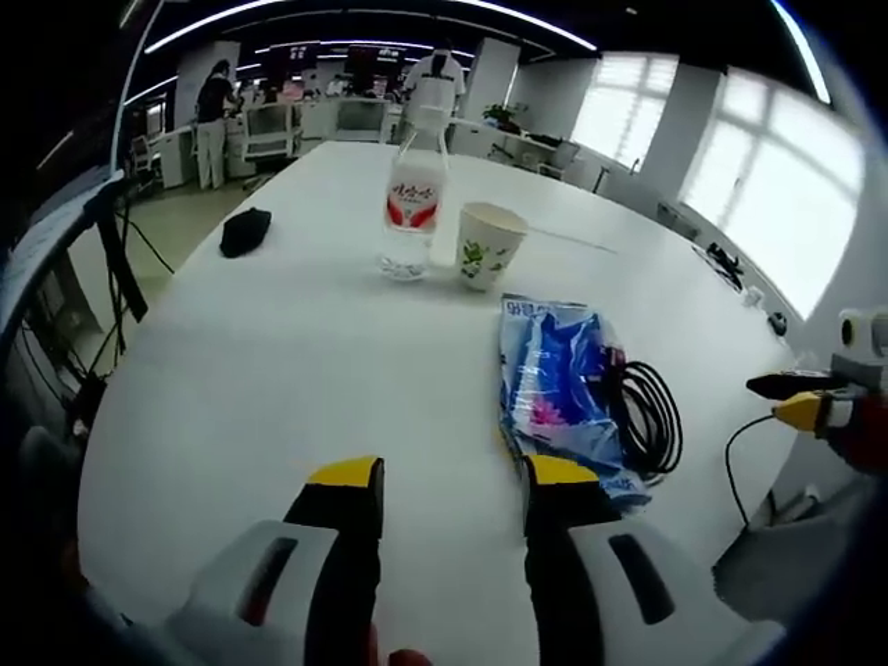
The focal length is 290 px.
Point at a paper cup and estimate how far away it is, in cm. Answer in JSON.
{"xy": [489, 246], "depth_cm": 27.3}
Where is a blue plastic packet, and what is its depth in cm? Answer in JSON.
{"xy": [555, 387], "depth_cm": 21.6}
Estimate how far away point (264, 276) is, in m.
0.259
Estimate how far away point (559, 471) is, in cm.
8.6
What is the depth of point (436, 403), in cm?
20.9
